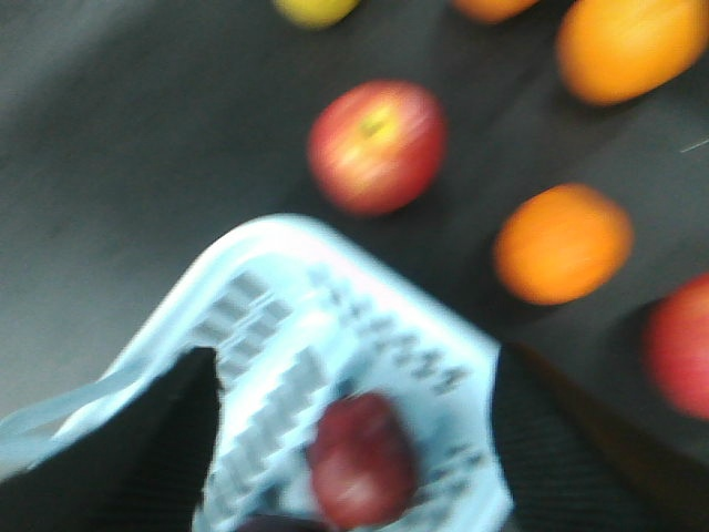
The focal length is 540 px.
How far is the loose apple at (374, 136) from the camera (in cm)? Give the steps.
True size ≈ 9.4 cm
Endpoints: (348, 91), (411, 201)
Size in pixels = sqrt((411 - 348)^2 + (201 - 91)^2) = 127 px
Distance = focal length * true size / size in pixels = 540 * 9.4 / 127 = 40.0 cm
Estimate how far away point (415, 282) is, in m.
0.444
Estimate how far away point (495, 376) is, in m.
0.121
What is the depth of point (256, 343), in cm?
38.1
